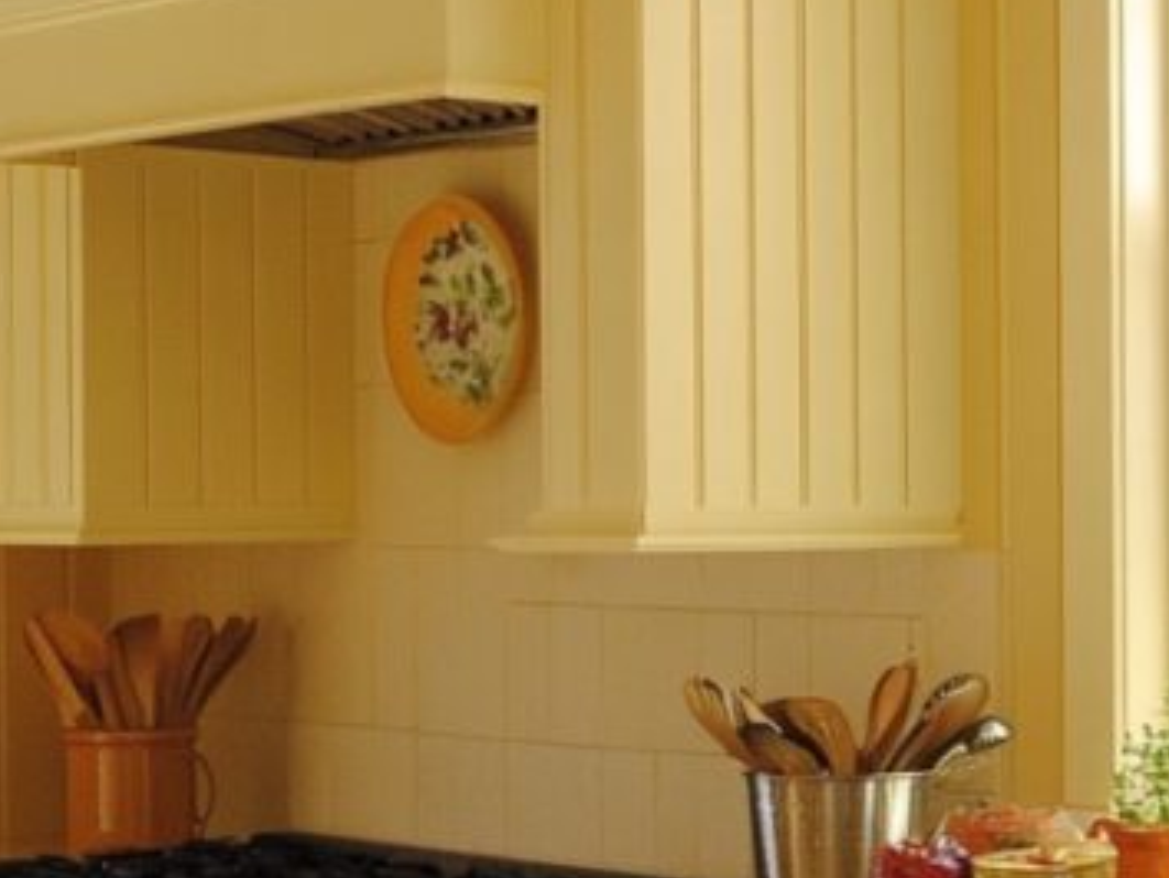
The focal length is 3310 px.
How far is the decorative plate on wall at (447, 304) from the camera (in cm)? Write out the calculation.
Edge pixels: (456, 192), (456, 447)
True size across the view ≈ 32.8 cm
Size in pixels = 447 - 192 = 255 px
Distance from the camera = focal length * true size / size in pixels = 3310 * 32.8 / 255 = 425.8 cm
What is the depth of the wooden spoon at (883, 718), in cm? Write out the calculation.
Edge pixels: (902, 660), (871, 776)
True size across the view ≈ 13.5 cm
Size in pixels = sqrt((902 - 871)^2 + (776 - 660)^2) = 120 px
Distance from the camera = focal length * true size / size in pixels = 3310 * 13.5 / 120 = 372.4 cm
